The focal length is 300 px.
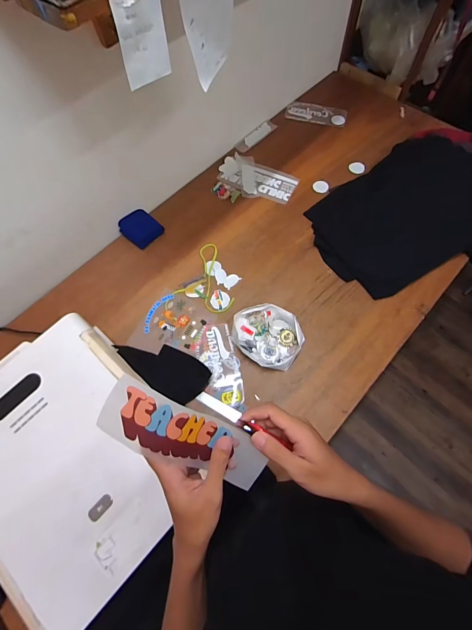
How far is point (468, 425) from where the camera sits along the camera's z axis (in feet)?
4.919

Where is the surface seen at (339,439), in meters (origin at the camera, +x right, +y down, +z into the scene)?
(0.510, 0.612, 1.493)

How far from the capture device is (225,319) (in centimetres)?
90.1

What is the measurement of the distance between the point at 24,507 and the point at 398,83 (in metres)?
1.814

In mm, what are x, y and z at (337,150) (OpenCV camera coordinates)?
(393, -635, 1175)

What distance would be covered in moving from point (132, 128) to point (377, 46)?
106.3cm

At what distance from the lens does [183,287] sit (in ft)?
3.125

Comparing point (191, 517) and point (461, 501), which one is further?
point (461, 501)

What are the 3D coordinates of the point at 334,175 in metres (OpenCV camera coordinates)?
(0.360, -0.510, 1.108)

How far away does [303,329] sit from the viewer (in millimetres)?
880

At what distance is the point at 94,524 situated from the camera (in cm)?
56.7

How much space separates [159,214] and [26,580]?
0.989 metres

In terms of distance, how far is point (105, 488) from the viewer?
23.23 inches

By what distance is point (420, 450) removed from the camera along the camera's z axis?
1.478 m

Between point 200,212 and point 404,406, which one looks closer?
point 200,212

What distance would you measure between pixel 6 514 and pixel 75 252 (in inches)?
27.95

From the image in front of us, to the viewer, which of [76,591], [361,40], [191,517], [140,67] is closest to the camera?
[191,517]

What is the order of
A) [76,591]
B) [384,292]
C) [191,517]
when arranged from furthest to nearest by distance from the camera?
1. [384,292]
2. [76,591]
3. [191,517]

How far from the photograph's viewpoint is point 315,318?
896 mm

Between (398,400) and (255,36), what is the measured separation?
1.644 m

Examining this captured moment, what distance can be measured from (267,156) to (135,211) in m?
0.548

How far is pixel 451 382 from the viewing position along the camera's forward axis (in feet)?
5.403
